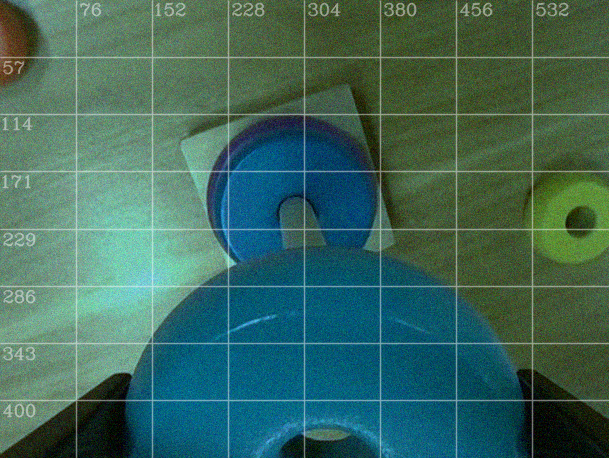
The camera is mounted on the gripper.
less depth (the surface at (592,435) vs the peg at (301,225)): the surface at (592,435)
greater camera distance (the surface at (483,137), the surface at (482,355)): the surface at (483,137)
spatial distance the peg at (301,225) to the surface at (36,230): 159 millimetres
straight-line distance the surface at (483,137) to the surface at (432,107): 33 millimetres
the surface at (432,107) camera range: 271 millimetres
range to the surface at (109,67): 256 millimetres
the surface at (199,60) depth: 257 millimetres
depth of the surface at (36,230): 275 millimetres
